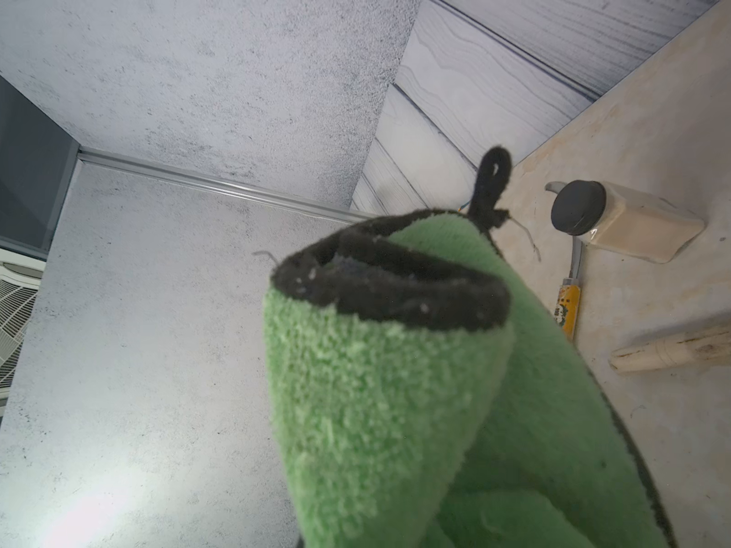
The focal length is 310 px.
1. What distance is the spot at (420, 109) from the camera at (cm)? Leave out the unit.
48.5
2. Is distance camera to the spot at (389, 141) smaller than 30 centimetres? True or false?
false
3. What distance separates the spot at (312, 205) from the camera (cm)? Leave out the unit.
81.8
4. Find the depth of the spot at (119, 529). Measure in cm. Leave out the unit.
61.3
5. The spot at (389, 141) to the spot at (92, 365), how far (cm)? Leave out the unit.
77.6
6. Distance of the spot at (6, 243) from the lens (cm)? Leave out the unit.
149.3
